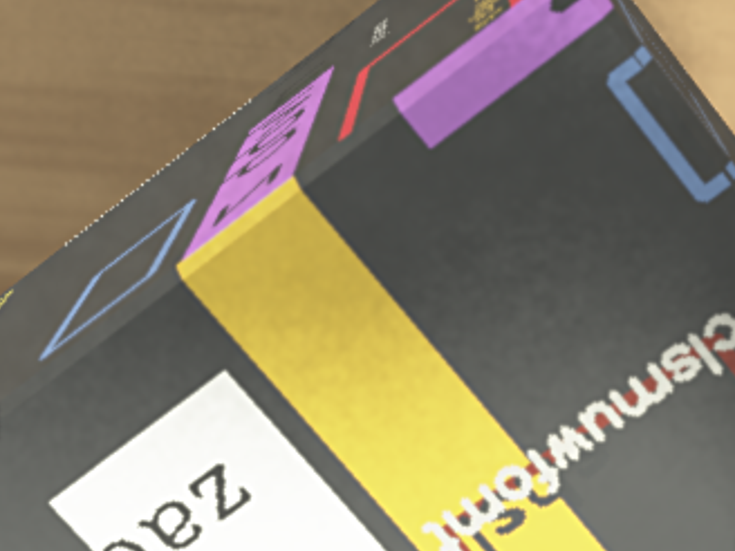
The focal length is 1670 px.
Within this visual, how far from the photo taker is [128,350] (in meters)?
0.103

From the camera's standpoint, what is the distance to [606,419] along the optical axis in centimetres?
10.3

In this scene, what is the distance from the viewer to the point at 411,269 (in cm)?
10.0

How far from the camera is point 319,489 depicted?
0.105 meters
